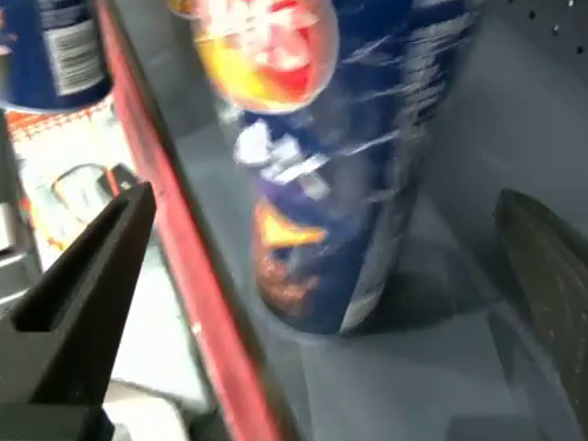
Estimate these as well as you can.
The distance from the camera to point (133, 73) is 331 mm.
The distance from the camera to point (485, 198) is 265 mm.
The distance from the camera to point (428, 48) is 82 mm.
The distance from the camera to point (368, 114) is 95 mm.
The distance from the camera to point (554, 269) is 94 mm.
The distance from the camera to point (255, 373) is 212 mm.
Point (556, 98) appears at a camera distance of 308 mm.
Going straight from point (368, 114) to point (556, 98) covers 279 mm.
